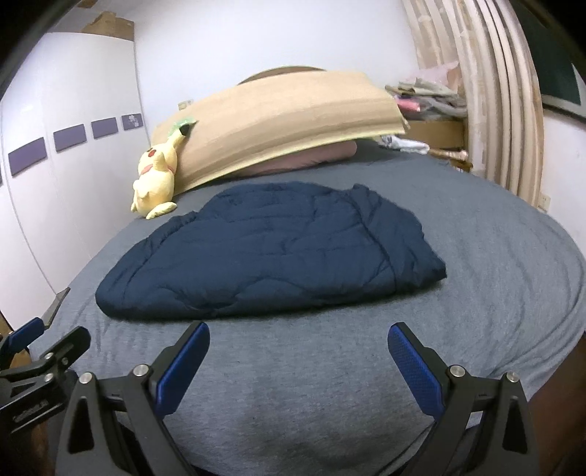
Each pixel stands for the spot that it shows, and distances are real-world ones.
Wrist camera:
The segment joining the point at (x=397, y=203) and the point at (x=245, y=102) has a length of 0.695 meters.
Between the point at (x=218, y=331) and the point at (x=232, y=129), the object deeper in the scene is the point at (x=232, y=129).
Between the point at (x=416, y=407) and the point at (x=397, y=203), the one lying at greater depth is the point at (x=397, y=203).
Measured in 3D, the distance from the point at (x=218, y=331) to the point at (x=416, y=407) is 0.209 meters.
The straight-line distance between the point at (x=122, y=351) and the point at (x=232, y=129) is 0.751 meters.
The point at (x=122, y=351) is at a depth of 0.205 meters.
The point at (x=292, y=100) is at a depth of 0.666 meters.
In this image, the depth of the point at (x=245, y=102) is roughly 0.705 meters.
